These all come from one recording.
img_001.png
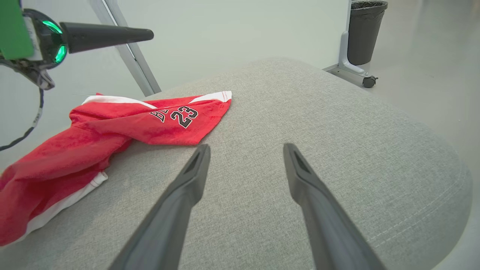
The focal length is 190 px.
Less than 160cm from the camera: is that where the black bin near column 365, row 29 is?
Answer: yes
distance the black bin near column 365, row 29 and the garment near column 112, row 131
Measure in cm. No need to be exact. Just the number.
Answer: 121
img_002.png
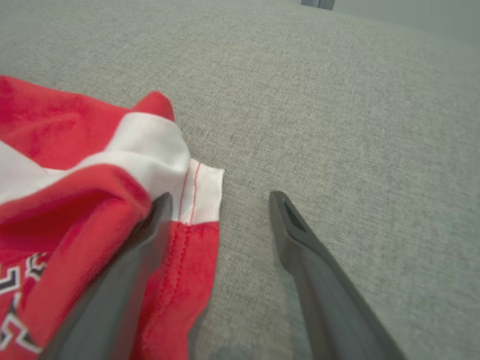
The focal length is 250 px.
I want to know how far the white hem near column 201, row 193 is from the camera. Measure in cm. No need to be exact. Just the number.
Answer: 10
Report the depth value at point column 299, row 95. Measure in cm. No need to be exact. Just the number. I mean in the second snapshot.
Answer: 15
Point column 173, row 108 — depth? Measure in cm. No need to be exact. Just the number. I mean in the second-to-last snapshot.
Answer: 28
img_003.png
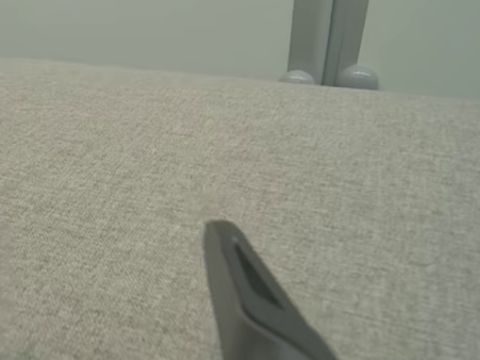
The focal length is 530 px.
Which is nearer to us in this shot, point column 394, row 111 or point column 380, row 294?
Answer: point column 380, row 294
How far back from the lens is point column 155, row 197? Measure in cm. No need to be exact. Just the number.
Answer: 16
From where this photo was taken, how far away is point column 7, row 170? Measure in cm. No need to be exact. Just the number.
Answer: 17
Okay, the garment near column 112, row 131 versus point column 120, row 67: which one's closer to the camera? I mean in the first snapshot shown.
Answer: garment near column 112, row 131
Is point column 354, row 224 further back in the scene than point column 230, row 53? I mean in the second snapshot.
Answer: no
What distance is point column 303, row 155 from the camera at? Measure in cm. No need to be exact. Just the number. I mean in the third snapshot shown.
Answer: 19
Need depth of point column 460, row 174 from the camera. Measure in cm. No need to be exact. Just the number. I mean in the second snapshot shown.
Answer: 12
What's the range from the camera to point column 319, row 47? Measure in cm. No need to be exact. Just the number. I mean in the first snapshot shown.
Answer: 89
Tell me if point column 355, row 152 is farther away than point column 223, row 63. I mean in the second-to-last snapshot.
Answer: no
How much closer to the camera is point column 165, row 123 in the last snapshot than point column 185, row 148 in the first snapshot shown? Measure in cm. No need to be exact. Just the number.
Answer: 4
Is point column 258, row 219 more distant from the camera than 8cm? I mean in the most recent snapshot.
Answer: yes
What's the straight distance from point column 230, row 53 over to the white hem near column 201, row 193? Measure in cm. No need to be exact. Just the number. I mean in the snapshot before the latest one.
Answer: 11
